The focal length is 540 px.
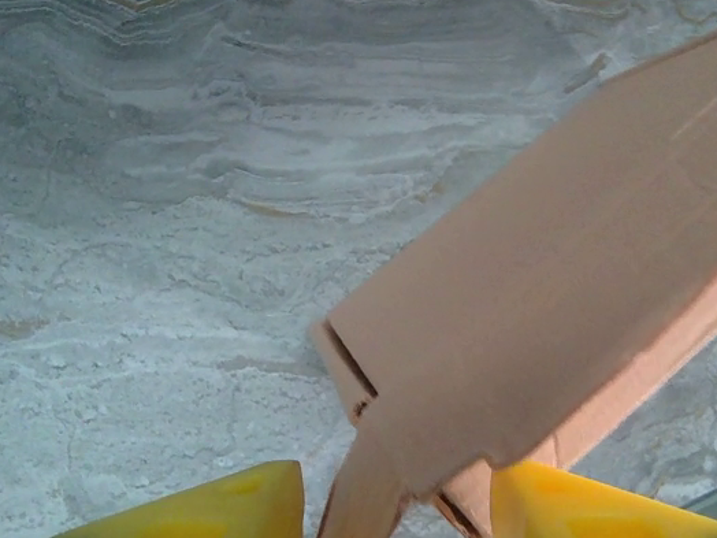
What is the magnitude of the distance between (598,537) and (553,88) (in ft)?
0.60

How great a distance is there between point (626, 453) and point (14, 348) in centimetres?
24.3

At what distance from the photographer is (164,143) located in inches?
7.40

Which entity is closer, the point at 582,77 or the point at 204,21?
the point at 204,21

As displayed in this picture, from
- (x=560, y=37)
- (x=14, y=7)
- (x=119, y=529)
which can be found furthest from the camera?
(x=560, y=37)

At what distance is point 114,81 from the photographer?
184mm

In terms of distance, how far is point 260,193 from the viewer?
19.4cm

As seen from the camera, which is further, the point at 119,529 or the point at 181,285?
the point at 181,285

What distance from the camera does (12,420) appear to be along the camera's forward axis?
18.6 centimetres

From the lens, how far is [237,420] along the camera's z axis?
19.8 cm

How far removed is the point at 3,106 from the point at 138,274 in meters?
0.07

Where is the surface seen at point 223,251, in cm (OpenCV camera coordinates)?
(-4.8, -0.6, 19.4)

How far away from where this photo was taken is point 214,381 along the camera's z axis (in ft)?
0.64

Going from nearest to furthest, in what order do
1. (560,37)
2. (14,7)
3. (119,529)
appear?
(119,529) → (14,7) → (560,37)

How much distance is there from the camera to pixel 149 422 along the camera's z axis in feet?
0.63

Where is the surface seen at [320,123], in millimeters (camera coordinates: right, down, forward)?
(-13, -52, 196)

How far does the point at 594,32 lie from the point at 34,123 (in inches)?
8.16

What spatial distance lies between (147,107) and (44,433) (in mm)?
117

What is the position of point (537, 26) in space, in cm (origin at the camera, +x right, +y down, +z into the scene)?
(6.9, -9.4, 20.7)

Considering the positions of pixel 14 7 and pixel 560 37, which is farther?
pixel 560 37

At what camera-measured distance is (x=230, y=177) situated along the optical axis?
19.2 cm

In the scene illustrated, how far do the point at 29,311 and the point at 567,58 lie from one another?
0.22m

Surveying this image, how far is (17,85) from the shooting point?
0.589 ft
